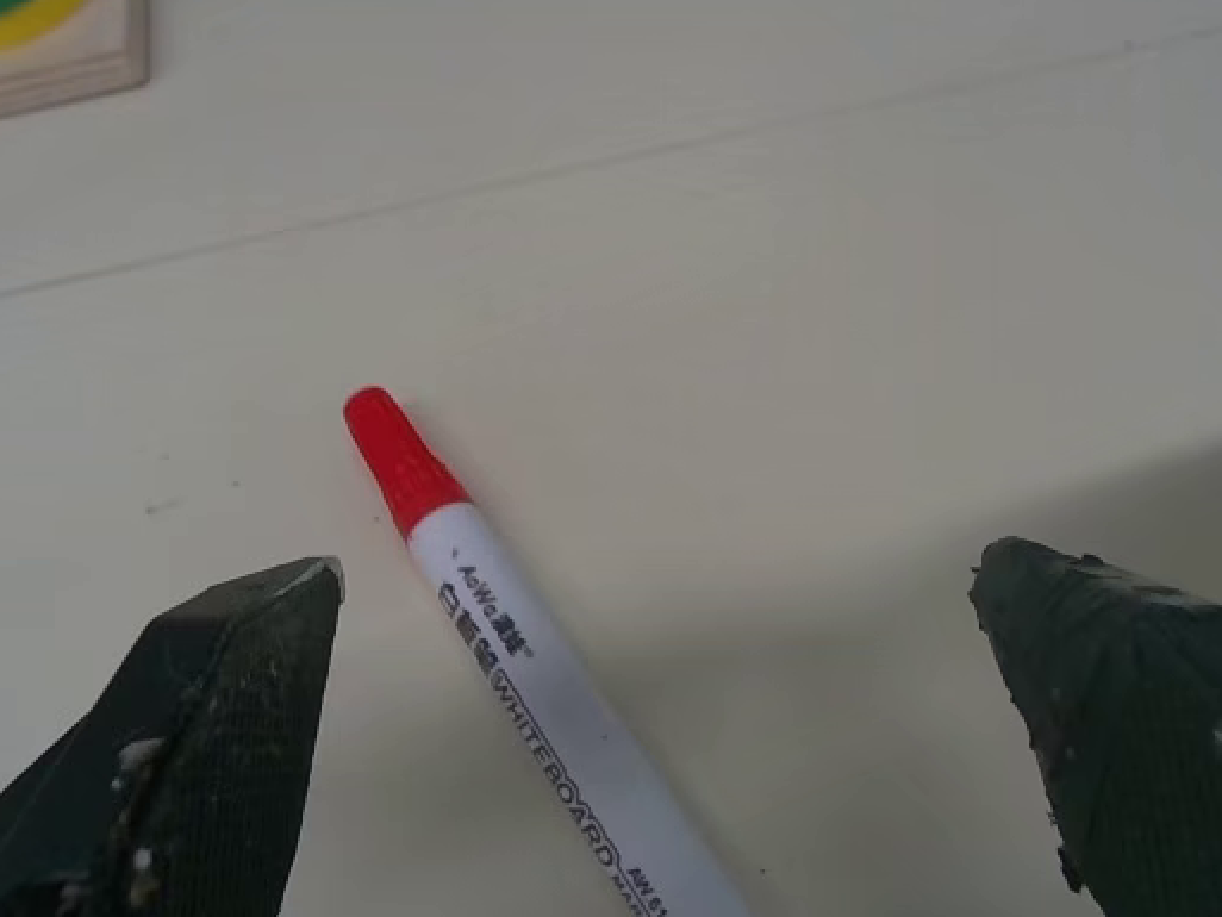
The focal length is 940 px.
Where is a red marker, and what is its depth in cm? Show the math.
Location: (563, 758)
Edges: (541, 767), (619, 717)
Span in the image = √((619 − 541)² + (767 − 717)²) = 93 px
Real span ≈ 1.4 cm
Distance from the camera = focal length × real span ÷ span in the image = 940 × 1.4 ÷ 93 = 14.2 cm
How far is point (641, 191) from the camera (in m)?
0.211
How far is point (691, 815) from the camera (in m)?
0.141
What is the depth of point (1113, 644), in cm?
7.8
